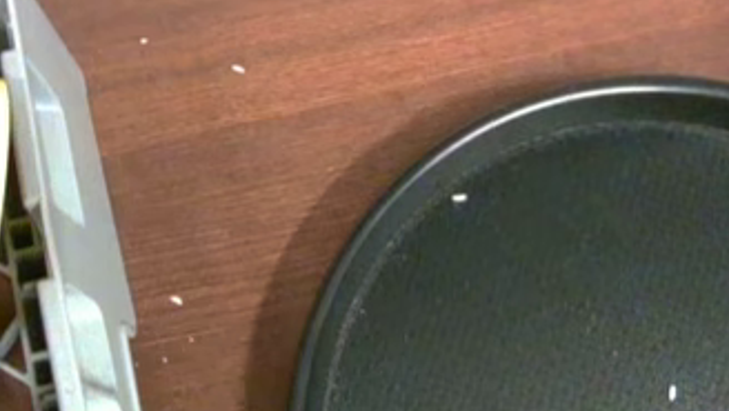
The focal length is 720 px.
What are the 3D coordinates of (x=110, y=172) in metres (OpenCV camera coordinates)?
(-0.132, -0.017, 0.364)

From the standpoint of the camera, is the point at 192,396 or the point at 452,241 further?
the point at 452,241

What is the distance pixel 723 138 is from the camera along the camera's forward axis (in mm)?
394

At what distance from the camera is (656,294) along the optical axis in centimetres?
36.2

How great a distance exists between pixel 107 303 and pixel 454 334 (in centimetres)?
16.1

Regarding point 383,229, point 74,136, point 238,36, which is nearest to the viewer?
point 74,136

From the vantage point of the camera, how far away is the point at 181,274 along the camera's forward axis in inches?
13.69

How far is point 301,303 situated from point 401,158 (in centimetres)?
9.3

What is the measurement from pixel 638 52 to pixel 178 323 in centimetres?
28.5

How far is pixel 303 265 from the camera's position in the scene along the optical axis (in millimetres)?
355

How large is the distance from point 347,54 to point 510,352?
179mm

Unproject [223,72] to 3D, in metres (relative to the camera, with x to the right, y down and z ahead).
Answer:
(-0.077, -0.071, 0.392)

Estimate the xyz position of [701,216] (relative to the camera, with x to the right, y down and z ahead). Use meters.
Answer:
(0.165, 0.007, 0.379)

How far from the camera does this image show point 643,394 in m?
0.343

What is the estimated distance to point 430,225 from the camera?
364 millimetres

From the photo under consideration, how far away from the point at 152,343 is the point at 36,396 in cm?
5.8

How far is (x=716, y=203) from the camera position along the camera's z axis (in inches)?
15.06

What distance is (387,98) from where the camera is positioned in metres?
0.394

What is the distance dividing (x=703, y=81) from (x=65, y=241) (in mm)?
315

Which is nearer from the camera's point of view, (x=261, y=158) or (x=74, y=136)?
(x=74, y=136)

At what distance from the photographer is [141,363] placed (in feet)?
1.081

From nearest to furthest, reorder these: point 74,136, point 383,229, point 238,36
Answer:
point 74,136 < point 383,229 < point 238,36

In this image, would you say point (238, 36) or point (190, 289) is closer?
point (190, 289)
